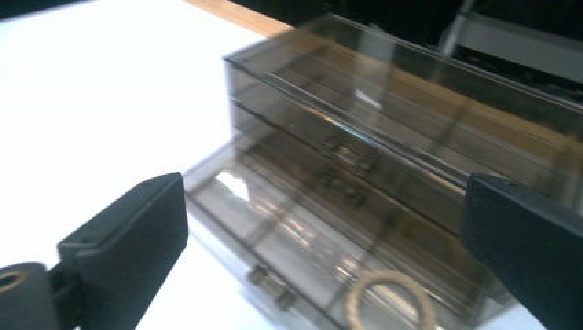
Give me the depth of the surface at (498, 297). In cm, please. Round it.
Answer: approximately 18 cm
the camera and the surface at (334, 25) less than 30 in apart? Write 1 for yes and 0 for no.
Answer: 1
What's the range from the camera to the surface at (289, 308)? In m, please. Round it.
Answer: approximately 0.20 m
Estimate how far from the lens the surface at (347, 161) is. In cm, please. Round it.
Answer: approximately 18 cm
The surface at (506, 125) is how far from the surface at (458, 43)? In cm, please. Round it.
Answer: approximately 127 cm
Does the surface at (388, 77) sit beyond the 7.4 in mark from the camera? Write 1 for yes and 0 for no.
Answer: 1
